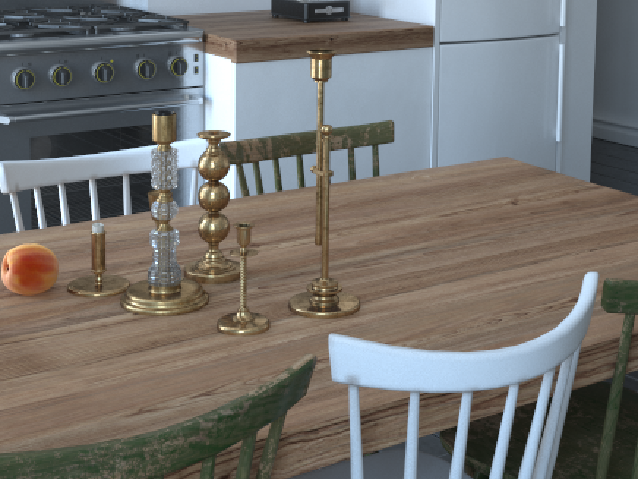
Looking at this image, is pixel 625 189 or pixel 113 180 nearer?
pixel 113 180

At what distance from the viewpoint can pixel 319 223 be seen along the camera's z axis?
6.75 ft

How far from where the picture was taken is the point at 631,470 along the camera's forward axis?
84.6 inches

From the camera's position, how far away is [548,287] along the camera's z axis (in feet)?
7.14

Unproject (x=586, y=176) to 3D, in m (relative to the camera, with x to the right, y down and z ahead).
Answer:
(1.04, -0.24, 5.02)

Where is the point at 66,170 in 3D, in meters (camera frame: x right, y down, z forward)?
(-0.51, -0.14, 2.63)

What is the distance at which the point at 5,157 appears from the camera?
12.5 ft

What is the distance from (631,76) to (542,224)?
4.29 metres

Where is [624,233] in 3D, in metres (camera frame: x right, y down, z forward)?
(0.59, -0.01, 2.50)

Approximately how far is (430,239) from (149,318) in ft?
2.11

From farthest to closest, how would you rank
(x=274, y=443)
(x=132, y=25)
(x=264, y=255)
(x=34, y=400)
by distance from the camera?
(x=132, y=25)
(x=264, y=255)
(x=34, y=400)
(x=274, y=443)

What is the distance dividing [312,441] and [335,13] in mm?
2941

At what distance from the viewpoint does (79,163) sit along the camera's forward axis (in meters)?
2.64

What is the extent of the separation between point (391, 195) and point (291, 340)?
87cm

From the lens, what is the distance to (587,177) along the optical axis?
16.5 ft

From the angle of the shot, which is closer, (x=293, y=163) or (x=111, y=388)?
(x=111, y=388)

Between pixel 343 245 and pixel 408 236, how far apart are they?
140 mm

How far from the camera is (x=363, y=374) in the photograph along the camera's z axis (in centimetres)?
160

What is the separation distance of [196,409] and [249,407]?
0.23 metres

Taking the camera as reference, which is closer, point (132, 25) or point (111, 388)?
point (111, 388)

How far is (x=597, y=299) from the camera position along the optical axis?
2.12 m

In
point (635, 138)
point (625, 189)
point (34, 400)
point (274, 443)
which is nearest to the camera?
point (274, 443)

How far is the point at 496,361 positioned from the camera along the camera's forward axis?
5.32 ft
